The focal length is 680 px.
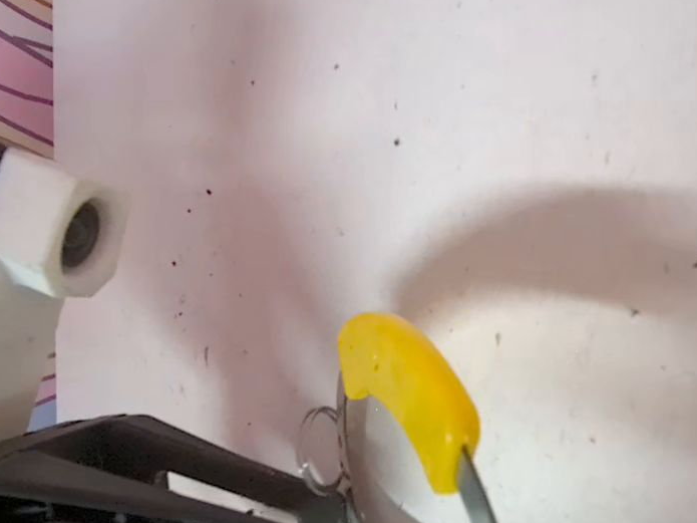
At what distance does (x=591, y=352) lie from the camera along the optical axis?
0.125 m

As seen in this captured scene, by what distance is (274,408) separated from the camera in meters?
0.239

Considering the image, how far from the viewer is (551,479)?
0.133 m

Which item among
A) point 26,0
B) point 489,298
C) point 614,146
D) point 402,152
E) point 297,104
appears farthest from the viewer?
point 26,0

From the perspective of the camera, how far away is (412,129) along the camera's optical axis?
174 mm

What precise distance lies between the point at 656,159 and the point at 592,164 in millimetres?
14

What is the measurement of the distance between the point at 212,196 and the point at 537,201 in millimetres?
177

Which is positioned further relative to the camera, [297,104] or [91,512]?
[297,104]

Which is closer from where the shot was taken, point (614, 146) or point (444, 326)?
point (614, 146)

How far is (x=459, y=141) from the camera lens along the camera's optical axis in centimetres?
15.9

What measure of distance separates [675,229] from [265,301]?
162 mm

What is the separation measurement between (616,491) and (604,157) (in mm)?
60

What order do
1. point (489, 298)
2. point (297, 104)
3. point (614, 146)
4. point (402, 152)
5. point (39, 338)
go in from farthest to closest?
point (297, 104)
point (39, 338)
point (402, 152)
point (489, 298)
point (614, 146)

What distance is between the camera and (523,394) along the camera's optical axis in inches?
5.52

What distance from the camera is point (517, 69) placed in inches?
5.66

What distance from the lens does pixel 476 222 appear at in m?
0.153

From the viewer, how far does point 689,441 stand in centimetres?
10.8

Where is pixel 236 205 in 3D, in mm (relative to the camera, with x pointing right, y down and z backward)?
(-41, -19, -269)

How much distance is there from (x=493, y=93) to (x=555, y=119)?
19 mm

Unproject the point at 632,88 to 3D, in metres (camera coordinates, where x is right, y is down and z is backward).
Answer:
(0.051, -0.029, -0.119)

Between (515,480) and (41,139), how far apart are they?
0.547 meters

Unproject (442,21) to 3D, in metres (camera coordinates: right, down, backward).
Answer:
(0.023, -0.052, -0.165)

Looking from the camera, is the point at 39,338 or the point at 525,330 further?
the point at 39,338
